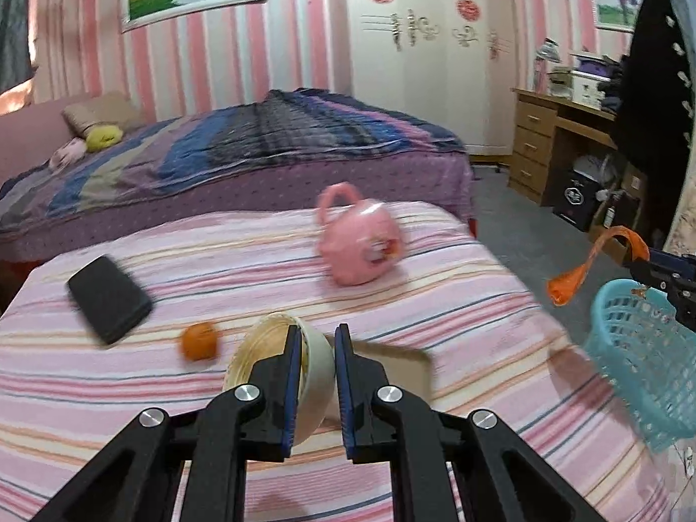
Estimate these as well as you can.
### A list sorted from nearest to farthest from the camera puts the cream paper cup before the pink mug. Is that order wrong or correct?
correct

### Imagine looking back at the camera from the far side of the scene. Would the wrapper be on your right or left compared to the pink mug?
left

### To centre the black phone in the shot, which way should the camera pan, left or right?
left

### Moving straight from the camera at a steady speed, which of the black phone or the wrapper would be reached sooner?
the wrapper

### Of the statements the wrapper is nearer or the black phone is nearer, regarding closeness to the lens, which one is an error?
the black phone is nearer

